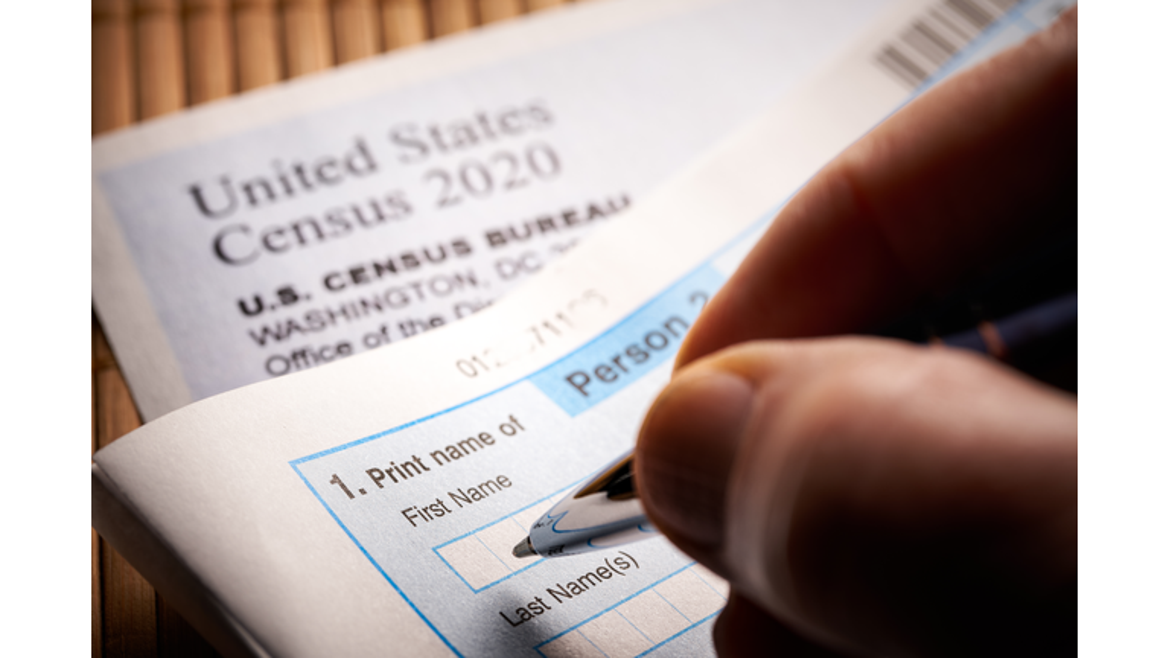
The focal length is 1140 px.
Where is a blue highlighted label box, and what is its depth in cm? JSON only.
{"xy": [629, 346], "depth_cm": 12.9}
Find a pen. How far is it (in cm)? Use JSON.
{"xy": [617, 485], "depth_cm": 10.0}
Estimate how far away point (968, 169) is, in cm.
10.6
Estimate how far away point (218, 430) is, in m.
0.108
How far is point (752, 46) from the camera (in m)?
0.171
